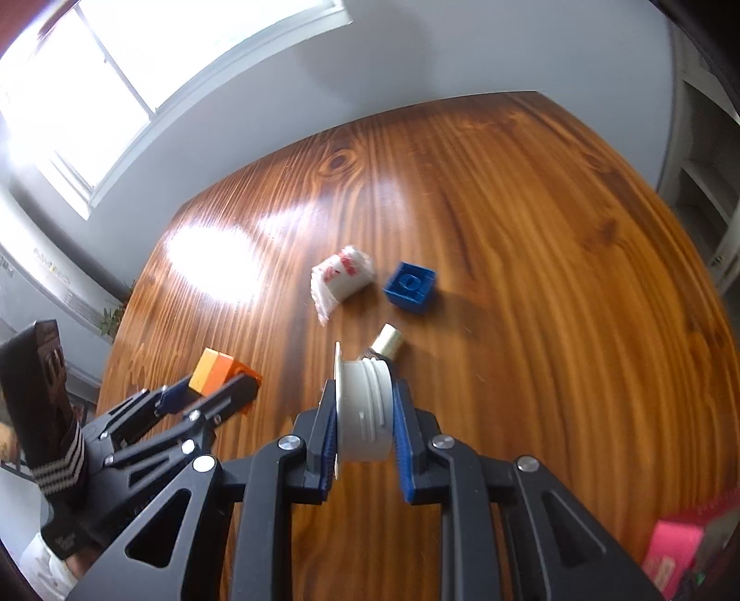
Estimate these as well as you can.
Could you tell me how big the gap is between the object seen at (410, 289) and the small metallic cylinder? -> 2.0 centimeters
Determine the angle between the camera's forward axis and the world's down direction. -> 38 degrees
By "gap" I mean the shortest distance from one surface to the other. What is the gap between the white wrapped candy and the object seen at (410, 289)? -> 2.0 centimeters
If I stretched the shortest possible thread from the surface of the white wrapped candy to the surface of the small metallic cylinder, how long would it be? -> 4.4 centimeters
